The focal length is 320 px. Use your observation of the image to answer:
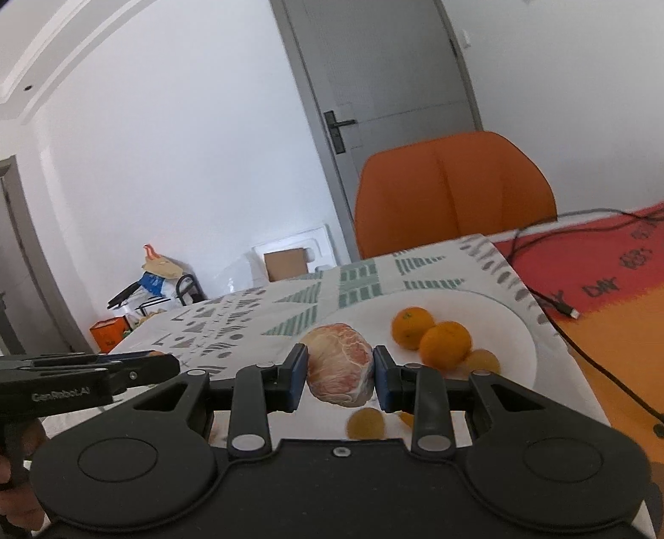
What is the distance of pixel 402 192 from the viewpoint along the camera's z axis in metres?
0.69

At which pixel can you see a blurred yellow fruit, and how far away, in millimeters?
(366, 423), 187 millimeters

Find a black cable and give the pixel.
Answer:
[563,309]

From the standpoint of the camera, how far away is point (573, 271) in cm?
29.5

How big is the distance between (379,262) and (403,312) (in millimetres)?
222

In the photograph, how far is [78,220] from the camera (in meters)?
1.88

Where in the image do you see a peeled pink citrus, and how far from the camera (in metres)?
(340,369), 0.118 metres

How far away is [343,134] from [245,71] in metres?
0.66

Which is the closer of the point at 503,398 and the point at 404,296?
the point at 503,398

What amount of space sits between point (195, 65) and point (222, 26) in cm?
27.8

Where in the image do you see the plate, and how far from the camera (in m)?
(503,322), 0.214 m

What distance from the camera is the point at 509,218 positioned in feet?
2.10

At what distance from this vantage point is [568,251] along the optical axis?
33.6cm

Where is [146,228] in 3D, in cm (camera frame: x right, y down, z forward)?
(-124.0, -27.7, 184.9)

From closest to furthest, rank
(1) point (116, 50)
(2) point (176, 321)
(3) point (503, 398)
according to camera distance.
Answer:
(3) point (503, 398)
(2) point (176, 321)
(1) point (116, 50)

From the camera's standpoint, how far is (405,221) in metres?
0.69

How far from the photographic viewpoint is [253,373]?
8.9 cm

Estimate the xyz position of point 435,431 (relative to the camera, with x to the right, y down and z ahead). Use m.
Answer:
(0.022, 0.035, 0.059)

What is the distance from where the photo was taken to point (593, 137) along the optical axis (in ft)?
1.93

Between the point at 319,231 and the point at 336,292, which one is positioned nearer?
the point at 336,292

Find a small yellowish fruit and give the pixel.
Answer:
(483,362)

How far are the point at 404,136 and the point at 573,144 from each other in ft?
3.04
